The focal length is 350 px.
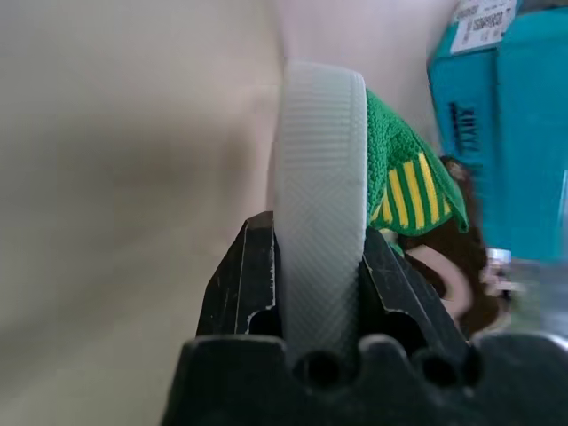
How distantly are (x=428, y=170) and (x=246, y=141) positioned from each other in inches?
2.59

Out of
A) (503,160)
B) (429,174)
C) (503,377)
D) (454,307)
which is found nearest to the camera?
(503,377)

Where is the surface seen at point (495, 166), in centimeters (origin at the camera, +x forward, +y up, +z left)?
(29.3, 3.9, -18.2)

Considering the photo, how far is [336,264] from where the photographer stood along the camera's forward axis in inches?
2.72

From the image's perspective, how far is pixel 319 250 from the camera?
0.228 feet

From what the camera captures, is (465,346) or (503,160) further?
(503,160)

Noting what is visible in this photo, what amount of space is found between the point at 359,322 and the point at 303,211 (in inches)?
0.96

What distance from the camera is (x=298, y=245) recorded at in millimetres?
70

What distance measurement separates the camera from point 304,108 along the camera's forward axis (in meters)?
0.074

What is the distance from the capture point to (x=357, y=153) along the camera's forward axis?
0.072 m

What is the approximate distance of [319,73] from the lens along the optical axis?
0.080m

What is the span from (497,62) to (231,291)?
266mm

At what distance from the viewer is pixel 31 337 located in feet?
0.315

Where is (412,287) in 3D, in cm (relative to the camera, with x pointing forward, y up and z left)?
(6.5, -1.4, -2.5)

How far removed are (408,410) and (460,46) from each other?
0.278 metres

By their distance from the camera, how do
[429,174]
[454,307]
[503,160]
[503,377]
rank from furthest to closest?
[503,160], [454,307], [429,174], [503,377]

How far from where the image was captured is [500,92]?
0.252 metres

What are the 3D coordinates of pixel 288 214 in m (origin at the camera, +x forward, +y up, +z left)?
(0.071, 0.000, -0.002)

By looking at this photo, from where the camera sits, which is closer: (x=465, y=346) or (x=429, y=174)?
(x=465, y=346)

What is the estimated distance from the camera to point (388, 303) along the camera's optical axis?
0.200ft

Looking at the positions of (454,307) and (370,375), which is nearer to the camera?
(370,375)
